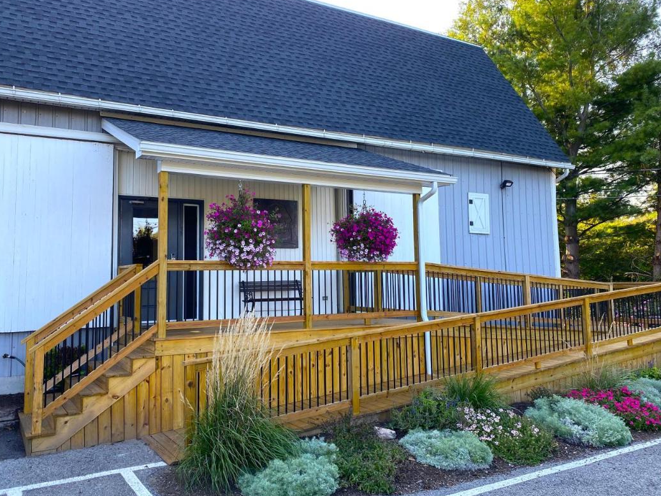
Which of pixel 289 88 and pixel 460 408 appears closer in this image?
pixel 460 408

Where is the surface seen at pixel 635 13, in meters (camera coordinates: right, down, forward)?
(9.58, -7.38, 16.80)

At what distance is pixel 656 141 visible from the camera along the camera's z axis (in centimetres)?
1673

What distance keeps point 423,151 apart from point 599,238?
479 inches

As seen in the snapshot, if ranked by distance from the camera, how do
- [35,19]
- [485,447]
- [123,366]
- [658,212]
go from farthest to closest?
[658,212] > [35,19] > [123,366] > [485,447]

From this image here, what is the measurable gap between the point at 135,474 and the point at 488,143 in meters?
8.92

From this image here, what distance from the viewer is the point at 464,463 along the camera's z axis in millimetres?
4635

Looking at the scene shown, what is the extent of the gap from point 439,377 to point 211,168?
11.5 feet

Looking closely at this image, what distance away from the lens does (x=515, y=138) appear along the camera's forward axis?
11.5 m

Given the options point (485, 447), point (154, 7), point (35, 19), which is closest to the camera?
point (485, 447)

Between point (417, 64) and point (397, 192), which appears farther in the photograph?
point (417, 64)

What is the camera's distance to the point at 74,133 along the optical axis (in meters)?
6.98

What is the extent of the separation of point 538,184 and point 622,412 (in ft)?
22.3

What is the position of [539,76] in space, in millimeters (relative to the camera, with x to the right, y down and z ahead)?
(7086, -5834, 18137)

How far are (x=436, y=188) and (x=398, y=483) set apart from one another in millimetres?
4409

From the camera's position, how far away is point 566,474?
15.1 feet

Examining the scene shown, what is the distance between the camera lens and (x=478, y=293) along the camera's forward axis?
8.40 m

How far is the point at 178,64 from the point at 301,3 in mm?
4210

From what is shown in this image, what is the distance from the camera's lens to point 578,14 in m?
17.8

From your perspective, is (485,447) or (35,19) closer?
(485,447)

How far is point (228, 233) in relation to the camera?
6.29 metres

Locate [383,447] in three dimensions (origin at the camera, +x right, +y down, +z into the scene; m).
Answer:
(0.46, 1.73, 4.69)

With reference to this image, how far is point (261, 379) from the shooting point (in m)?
4.71
